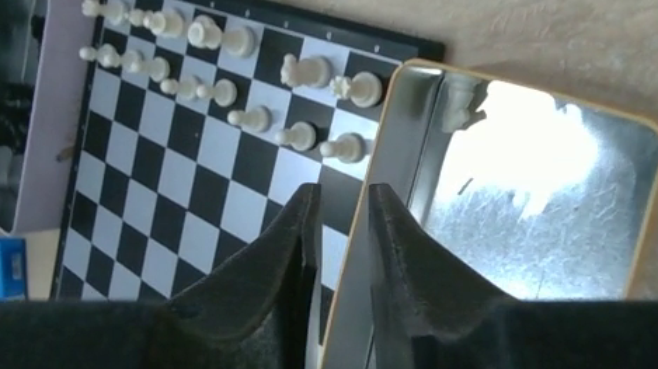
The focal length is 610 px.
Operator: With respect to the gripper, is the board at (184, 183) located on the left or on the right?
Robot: Easy: left.
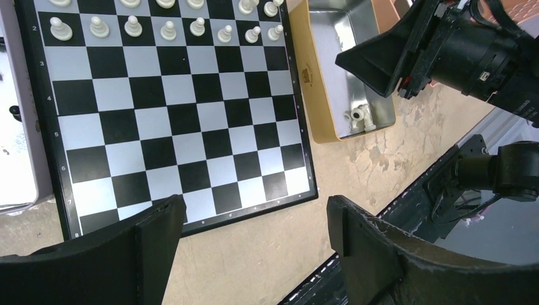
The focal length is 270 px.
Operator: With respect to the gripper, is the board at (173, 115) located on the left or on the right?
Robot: Easy: left.
